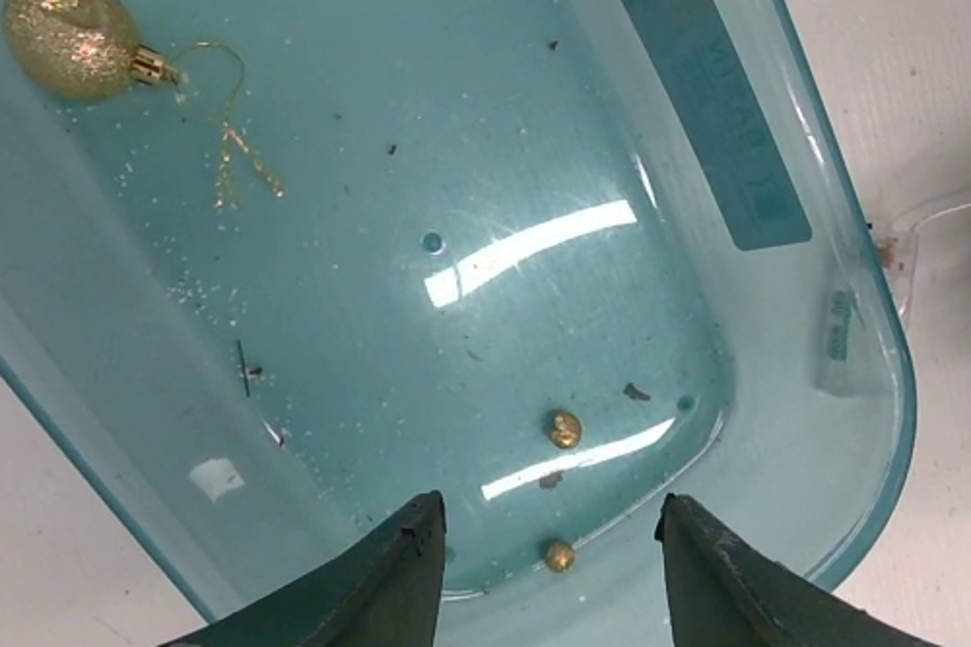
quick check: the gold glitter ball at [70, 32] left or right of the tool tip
left
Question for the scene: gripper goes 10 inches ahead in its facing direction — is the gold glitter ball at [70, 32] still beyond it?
no
